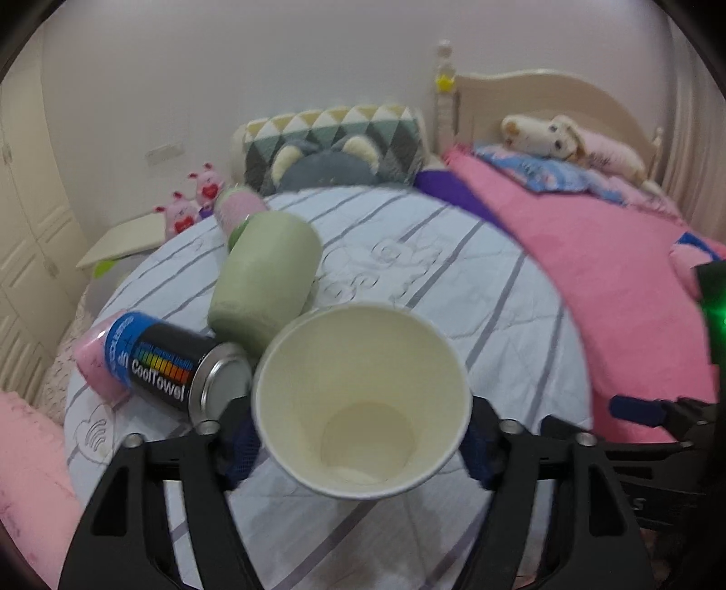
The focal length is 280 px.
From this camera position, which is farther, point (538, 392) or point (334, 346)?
point (538, 392)

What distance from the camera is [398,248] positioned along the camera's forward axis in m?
0.29

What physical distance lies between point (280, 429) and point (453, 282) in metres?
0.21

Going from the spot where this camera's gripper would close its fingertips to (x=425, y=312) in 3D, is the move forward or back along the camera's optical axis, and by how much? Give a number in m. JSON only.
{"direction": "forward", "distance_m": 0.093}

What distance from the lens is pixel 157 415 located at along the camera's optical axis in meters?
0.16

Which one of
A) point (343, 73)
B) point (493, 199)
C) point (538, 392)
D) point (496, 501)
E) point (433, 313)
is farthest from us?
point (343, 73)

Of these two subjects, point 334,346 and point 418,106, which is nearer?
point 334,346

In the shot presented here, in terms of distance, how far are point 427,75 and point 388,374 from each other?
1200 mm

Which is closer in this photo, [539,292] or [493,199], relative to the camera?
[539,292]

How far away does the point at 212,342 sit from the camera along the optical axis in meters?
0.15

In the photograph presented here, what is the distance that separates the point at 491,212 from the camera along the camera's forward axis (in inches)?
26.77

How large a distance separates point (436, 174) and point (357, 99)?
0.47 meters

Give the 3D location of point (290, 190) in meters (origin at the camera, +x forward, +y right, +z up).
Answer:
(0.827, -0.212, 0.343)

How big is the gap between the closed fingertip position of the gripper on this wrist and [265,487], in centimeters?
9.4

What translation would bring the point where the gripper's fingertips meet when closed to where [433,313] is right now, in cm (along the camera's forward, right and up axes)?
(9.3, 6.3, 2.3)

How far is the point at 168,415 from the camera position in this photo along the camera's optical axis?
5.35 inches

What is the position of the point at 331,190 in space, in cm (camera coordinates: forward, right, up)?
(42.7, -4.0, 17.4)

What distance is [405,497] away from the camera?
0.12 metres

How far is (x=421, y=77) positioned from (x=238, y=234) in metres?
1.08

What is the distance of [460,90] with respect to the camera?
844 millimetres

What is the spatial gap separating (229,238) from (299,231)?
0.09 metres

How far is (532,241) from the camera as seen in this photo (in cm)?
56.3

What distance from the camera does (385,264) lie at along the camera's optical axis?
0.900 feet

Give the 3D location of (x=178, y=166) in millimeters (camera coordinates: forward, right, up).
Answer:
(1044, -865, 639)

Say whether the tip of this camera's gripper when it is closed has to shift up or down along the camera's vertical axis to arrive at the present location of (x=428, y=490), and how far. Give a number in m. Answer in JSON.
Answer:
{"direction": "down", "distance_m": 0.073}

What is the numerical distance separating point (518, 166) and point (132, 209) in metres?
1.89

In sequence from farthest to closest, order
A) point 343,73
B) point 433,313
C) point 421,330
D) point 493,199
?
1. point 343,73
2. point 493,199
3. point 433,313
4. point 421,330
